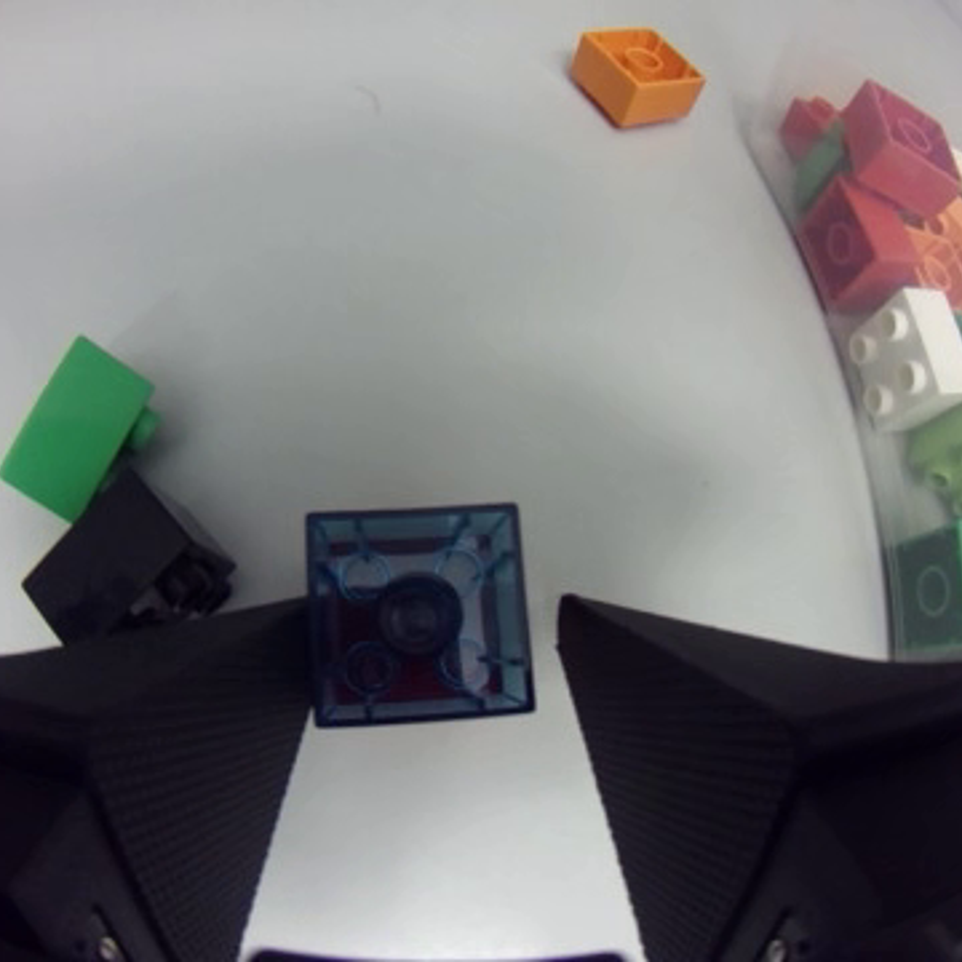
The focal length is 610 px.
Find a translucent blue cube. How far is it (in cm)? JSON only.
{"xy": [418, 610], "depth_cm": 9.1}
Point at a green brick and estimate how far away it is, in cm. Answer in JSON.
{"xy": [92, 418], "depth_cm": 10.0}
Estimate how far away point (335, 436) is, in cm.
13.5
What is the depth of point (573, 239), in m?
0.159
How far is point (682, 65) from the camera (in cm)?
16.4
